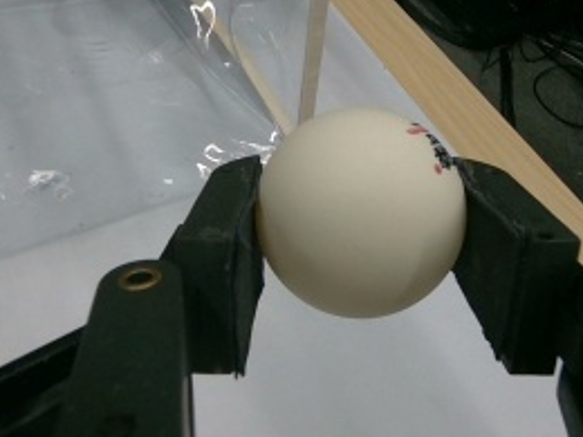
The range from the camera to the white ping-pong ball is 7.9cm.
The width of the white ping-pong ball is 3.6cm.
